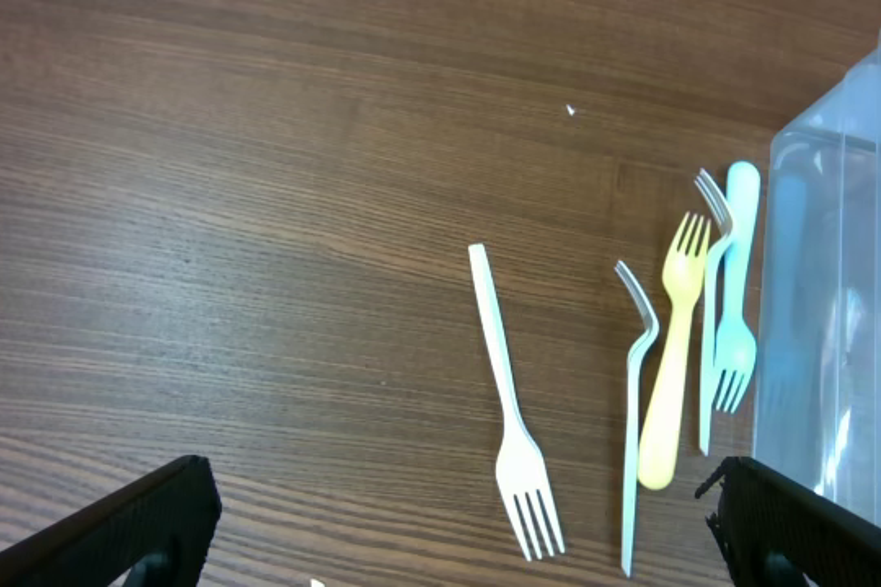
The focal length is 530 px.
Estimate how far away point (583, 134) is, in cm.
33.3
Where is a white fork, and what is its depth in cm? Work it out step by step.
Location: (522, 478)
Edges: (473, 282), (541, 554)
Span in the image = sqrt((541 - 473)^2 + (554 - 282)^2) = 280 px
Actual span ≈ 14.9 cm
Depth = focal length * actual span / span in the image = 530 * 14.9 / 280 = 28.2 cm
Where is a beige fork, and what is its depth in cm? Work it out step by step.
Location: (686, 258)
Edges: (651, 488), (692, 213)
Span in the image = sqrt((692 - 651)^2 + (488 - 213)^2) = 278 px
Actual span ≈ 16.6 cm
Depth = focal length * actual span / span in the image = 530 * 16.6 / 278 = 31.6 cm
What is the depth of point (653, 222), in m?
0.326
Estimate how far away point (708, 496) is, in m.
0.293
